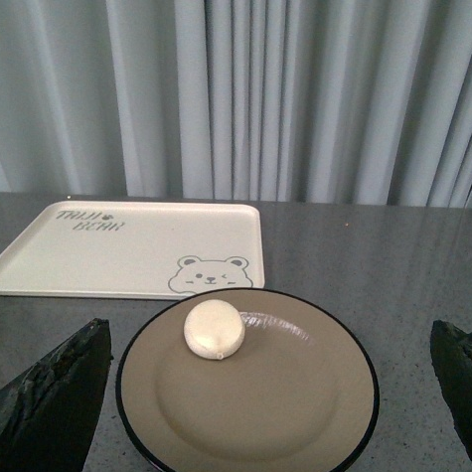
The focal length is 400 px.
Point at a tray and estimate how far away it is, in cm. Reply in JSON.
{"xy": [157, 250], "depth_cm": 59.7}
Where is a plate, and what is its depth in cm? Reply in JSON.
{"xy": [287, 406], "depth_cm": 34.5}
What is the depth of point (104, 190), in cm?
79.1
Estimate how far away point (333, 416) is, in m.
0.323
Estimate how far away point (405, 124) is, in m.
0.687
